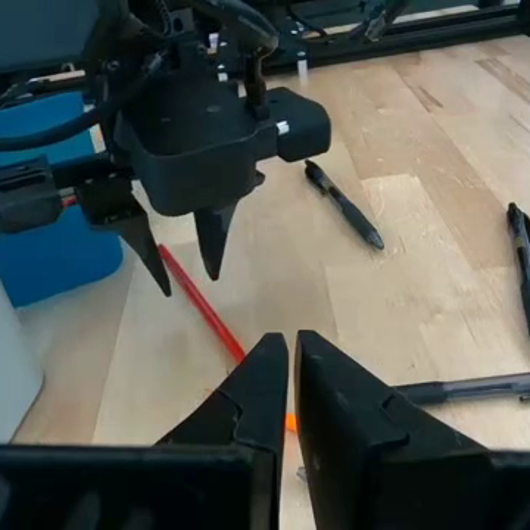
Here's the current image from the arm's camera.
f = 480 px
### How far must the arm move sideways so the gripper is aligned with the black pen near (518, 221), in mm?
right: 176

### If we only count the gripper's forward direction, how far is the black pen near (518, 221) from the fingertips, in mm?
222

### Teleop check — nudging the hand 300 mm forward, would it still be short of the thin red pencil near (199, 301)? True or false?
False.

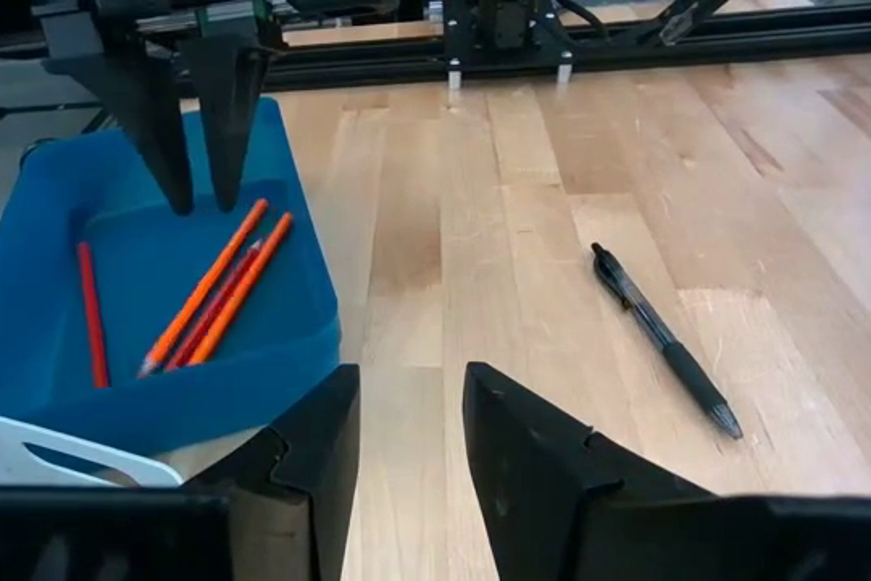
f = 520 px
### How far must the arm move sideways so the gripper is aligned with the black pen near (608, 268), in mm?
right: 137

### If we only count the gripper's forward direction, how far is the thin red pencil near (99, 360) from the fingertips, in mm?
186

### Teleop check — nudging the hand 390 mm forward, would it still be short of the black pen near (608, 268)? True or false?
False.

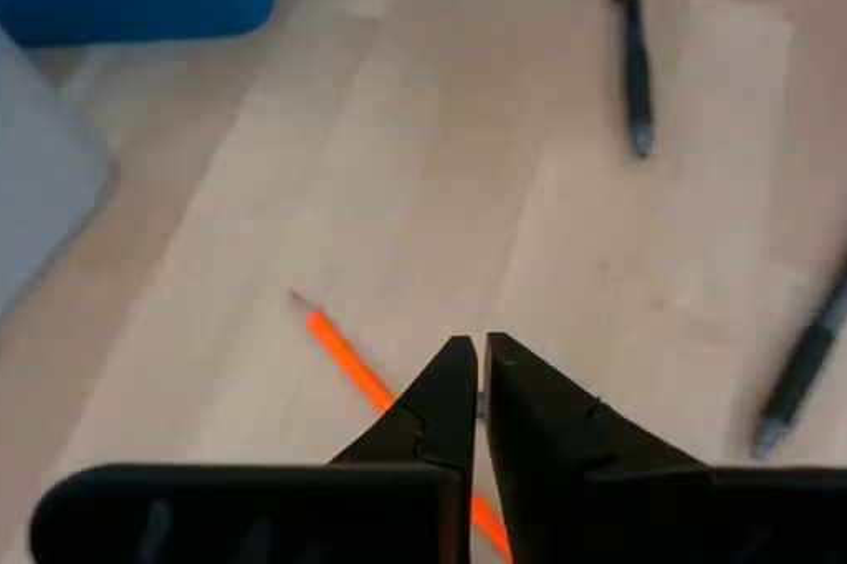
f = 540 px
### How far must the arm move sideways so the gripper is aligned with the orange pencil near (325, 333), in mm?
left: 47

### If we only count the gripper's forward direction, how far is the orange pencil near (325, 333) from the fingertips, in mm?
94

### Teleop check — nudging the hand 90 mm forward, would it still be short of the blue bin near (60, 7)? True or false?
True.

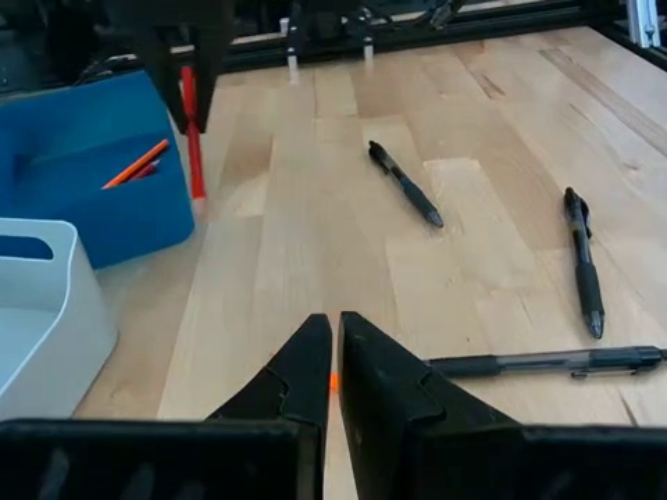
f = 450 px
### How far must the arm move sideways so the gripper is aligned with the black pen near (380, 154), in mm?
right: 67

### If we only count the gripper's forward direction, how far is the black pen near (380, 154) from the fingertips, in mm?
317

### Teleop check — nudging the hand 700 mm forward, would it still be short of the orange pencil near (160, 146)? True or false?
False.

